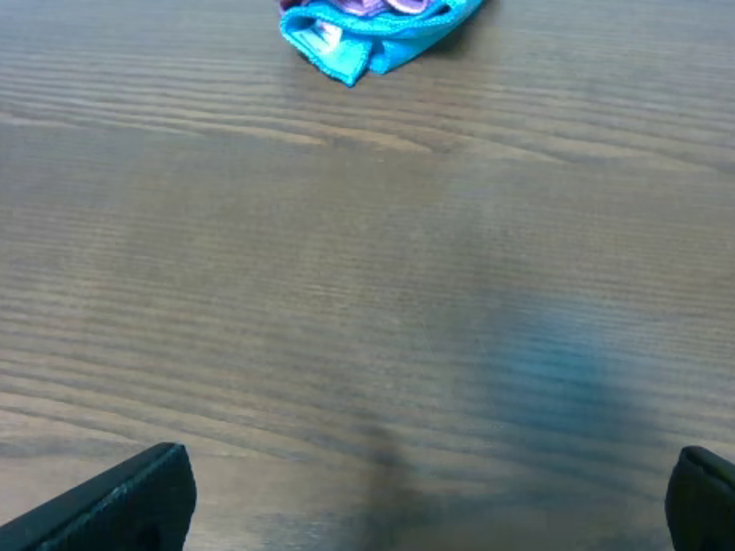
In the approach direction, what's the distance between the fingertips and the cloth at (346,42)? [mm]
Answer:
291 mm.
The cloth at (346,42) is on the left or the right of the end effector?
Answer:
Left.
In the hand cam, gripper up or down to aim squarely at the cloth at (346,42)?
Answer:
Up.
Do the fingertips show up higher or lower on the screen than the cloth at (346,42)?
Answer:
Lower.
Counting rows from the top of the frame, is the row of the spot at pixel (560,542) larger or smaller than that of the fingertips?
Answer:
Larger.
